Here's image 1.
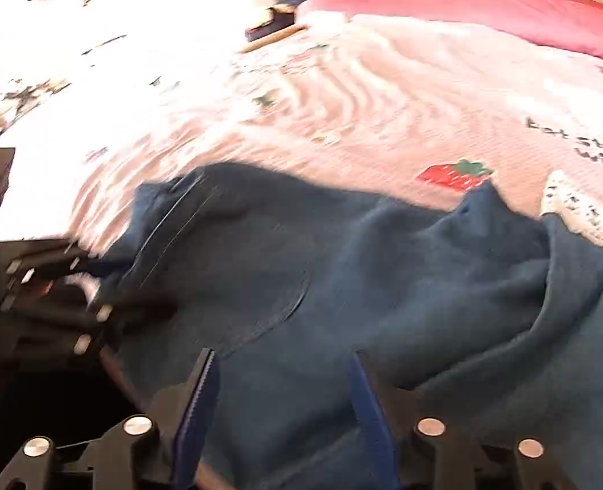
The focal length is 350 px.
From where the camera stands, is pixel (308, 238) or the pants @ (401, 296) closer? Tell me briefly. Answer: Going with the pants @ (401, 296).
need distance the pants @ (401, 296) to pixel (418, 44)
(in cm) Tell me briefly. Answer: Roughly 55.0 centimetres in a straight line.
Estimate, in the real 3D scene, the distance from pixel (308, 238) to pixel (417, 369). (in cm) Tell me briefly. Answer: Best guess: 11.2 centimetres.
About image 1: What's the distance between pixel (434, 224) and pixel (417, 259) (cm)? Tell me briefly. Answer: Approximately 3.1 centimetres.
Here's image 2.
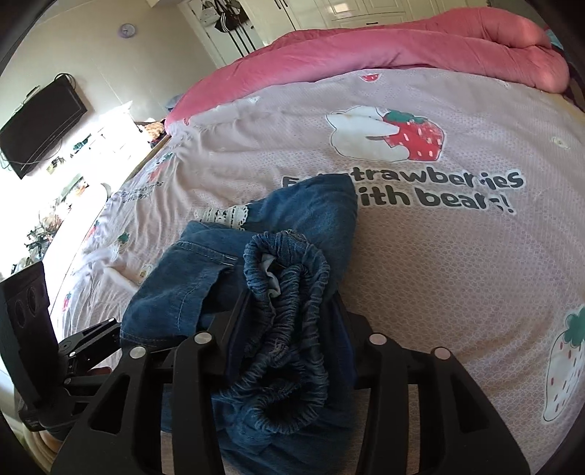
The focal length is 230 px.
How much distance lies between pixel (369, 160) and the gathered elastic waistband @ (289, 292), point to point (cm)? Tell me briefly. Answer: About 17.2 centimetres, straight-line.
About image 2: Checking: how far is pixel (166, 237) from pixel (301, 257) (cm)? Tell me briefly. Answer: Best guess: 25.2 centimetres.
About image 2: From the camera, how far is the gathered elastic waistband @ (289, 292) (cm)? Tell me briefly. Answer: Approximately 10.3 centimetres.
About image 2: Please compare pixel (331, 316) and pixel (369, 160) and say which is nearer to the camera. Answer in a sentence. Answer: Pixel (331, 316) is nearer the lens.
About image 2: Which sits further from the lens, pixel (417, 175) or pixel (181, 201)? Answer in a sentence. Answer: Pixel (181, 201) is deeper.
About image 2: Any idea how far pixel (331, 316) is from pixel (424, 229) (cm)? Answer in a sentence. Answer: The distance is about 10.3 centimetres.
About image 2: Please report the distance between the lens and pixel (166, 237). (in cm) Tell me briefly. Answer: Roughly 28.6 centimetres.
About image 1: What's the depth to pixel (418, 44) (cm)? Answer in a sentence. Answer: The depth is 52.5 centimetres.
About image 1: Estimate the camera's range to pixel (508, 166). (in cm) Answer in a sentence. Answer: I'd estimate 25.6 centimetres.
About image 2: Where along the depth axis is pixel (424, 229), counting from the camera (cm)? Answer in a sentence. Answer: The depth is 14.6 centimetres.
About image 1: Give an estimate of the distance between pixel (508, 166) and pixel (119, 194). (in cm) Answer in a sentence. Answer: My estimate is 40.3 centimetres.
